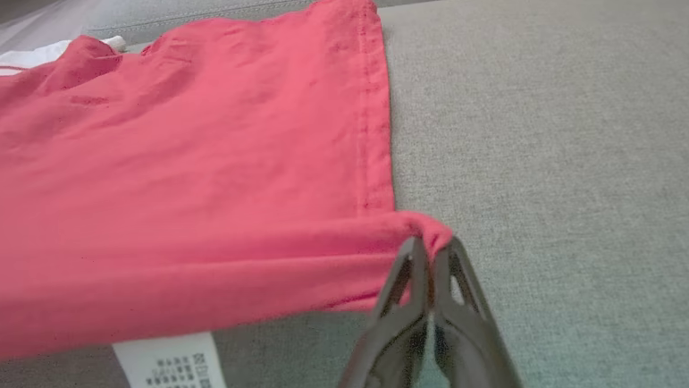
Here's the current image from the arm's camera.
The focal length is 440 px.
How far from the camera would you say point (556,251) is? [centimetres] ~16.7 cm
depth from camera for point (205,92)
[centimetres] ~25.6 cm
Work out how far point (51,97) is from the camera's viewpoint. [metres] ~0.269 m
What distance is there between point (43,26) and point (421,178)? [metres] ~2.010 m
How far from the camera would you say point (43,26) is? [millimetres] ~1766 mm
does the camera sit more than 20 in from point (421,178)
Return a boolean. False
